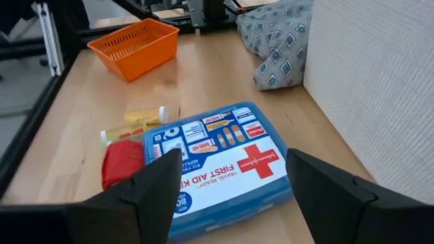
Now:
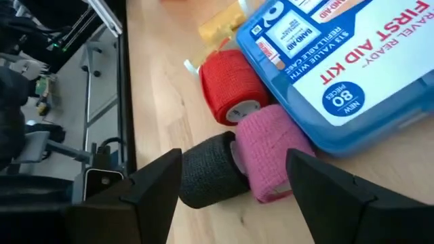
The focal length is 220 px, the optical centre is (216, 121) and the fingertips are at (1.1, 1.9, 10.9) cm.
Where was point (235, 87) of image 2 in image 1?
[125, 170]
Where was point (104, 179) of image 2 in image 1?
out of view
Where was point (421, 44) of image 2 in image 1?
[224, 187]
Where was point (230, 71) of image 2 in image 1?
[128, 157]
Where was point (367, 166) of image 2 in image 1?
out of view
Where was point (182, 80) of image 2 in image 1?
[92, 143]
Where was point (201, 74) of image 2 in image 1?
[108, 149]
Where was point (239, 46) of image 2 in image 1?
[143, 142]
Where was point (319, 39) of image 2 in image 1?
[186, 161]
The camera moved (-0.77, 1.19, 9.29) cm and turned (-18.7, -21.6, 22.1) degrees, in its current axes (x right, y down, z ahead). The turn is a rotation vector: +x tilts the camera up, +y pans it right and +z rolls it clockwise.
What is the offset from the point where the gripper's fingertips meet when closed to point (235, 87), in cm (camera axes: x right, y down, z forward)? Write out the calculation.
Same point in image 1: (125, 170)
Lens distortion: small
Corrected for the turn = (125, 170) rotated by (18.7, 21.6, -22.1) degrees = (222, 110)
Shift in y = 110 − 87 = 23 px
Pixels from centre = 110 − 121 = -11 px
Depth = (focal length × move down − pixels from centre × move ahead) / shift = (220 × 1.19 − (-11) × 9.29) / 23 = (261.8 − (-102.19)) / 23 = 363.99 / 23 = 15.8 cm
Right of the camera = (x − centre x) × depth / focal length = (235 − 216) × 15.8 / 220 = 1.4 cm
Down from the camera = (y − centre y) × depth / focal length = (87 − 121) × 15.8 / 220 = -2.4 cm
Offset = (right, down, depth) − fingertips = (1.4, -2.4, 15.8) − (1.1, 1.9, 10.9) = (0.3, -4.3, 4.9) cm
Would closing now pinch that exact spot? no
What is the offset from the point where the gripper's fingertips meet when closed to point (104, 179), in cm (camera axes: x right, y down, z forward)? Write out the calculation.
Same point in image 1: out of view, so can't triangulate
Depth by eye ≈ 24.2 cm
Right of the camera = (x − centre x) × depth / focal length = (104 − 216) × 24.2 / 220 = -12.3 cm
Down from the camera = (y − centre y) × depth / focal length = (179 − 121) × 24.2 / 220 = 6.4 cm
Offset = (right, down, depth) − fingertips = (-12.3, 6.4, 24.2) − (1.1, 1.9, 10.9) = (-13.4, 4.5, 13.3) cm
Would closing now pinch that exact spot? no
